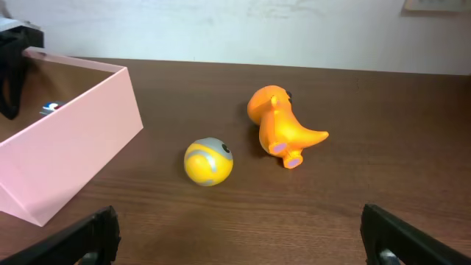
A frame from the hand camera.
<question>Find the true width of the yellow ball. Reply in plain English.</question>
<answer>Looks like 5.8 centimetres.</answer>
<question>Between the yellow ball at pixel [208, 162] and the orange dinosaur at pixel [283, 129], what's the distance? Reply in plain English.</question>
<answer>Estimated: 10.6 centimetres.</answer>
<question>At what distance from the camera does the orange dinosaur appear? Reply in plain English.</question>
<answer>30.9 centimetres or so.</answer>
